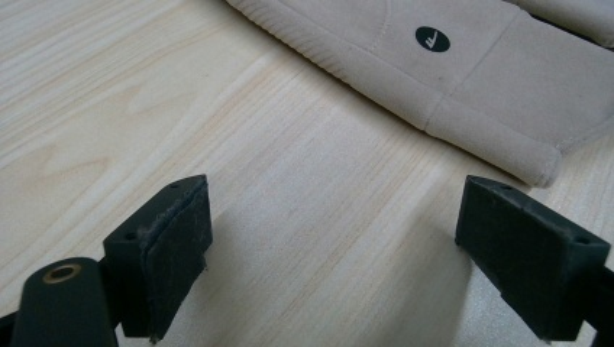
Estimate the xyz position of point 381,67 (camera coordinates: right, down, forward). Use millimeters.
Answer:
(29, -42, 123)

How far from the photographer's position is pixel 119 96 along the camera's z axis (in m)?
0.133

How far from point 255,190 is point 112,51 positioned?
101 millimetres

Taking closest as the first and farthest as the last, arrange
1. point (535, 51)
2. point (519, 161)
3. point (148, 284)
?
1. point (148, 284)
2. point (519, 161)
3. point (535, 51)

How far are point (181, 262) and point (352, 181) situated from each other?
0.212ft

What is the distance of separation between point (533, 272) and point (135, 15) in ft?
0.628

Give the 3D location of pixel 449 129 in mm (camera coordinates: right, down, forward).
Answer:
(52, -16, 115)

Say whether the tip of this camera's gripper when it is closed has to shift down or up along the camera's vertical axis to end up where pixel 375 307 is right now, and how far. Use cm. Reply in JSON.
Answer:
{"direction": "down", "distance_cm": 3.3}

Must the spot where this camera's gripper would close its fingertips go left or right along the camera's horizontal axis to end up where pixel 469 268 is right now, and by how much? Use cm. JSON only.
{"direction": "right", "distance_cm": 4.3}

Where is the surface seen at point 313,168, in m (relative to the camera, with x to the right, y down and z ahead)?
(0.002, -0.002, 0.117)

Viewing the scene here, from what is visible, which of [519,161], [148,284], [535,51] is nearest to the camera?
[148,284]

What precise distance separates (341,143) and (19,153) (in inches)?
4.85

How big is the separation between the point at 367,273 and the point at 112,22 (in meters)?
0.167

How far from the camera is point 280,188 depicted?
0.372ft

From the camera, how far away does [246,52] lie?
0.145 m

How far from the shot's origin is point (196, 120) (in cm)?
12.7

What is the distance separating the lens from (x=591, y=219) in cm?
10.8

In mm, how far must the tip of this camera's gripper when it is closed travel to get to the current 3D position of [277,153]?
27

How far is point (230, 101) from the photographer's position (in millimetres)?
132

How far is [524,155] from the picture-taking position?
0.108m

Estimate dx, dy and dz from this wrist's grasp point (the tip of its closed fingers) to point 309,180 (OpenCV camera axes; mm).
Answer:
(-9, -5, 2)

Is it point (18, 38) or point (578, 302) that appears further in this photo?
point (18, 38)

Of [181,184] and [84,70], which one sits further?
[84,70]

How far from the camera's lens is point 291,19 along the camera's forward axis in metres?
0.136

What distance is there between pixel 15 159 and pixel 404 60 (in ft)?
0.506

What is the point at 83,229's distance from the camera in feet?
0.348

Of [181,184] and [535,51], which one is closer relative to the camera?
[181,184]
